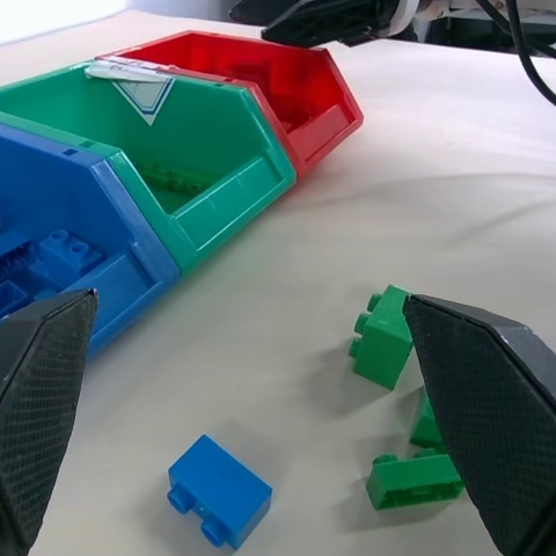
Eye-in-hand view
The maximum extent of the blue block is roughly 3 cm.
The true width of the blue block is 2 cm.
